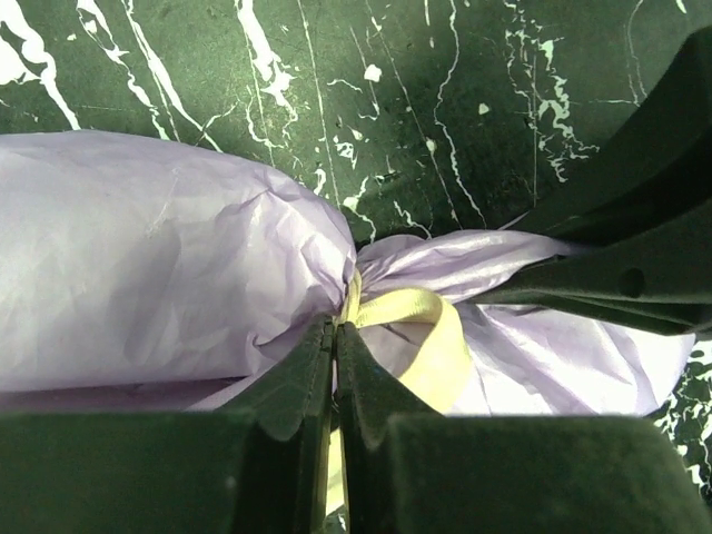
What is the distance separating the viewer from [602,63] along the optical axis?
0.208m

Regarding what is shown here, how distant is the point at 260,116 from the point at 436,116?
6.9cm

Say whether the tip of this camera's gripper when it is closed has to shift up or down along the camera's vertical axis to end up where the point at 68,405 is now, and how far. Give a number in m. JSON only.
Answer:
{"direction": "down", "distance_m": 0.019}

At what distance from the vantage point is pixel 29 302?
11.3cm

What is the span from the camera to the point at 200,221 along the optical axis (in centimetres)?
13.5

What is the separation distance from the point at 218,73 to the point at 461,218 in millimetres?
111

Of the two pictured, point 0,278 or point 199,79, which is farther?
point 199,79

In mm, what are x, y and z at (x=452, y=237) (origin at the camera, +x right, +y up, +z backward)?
(32, 10, -164)

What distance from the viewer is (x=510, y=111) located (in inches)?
7.92

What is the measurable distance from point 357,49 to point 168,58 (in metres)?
0.067

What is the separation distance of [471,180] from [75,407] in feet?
0.539

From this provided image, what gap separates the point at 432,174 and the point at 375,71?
4.6 cm

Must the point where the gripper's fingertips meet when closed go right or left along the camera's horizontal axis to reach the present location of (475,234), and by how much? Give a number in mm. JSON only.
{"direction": "right", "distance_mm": 47}

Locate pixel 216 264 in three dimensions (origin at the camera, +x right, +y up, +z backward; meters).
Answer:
(-0.040, 0.001, -0.138)

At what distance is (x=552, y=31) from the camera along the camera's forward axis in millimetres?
198

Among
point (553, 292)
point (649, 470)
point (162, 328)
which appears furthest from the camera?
point (553, 292)

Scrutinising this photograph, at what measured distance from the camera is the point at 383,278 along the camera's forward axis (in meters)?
0.163

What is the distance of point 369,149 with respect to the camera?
18.8cm

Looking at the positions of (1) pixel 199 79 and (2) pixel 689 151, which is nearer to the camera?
(2) pixel 689 151

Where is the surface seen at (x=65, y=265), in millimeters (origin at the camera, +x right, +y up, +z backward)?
(-73, 0, -117)

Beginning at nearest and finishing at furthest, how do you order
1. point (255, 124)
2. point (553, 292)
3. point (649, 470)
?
point (649, 470) < point (553, 292) < point (255, 124)

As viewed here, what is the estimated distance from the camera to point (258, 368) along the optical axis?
0.479ft

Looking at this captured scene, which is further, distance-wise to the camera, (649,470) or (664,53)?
(664,53)

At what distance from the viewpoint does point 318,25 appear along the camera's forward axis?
0.567 feet

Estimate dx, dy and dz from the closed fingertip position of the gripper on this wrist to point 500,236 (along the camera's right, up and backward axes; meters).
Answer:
(0.055, 0.029, -0.013)

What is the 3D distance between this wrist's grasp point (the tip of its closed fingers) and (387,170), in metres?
0.074

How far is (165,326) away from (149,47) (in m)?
0.096
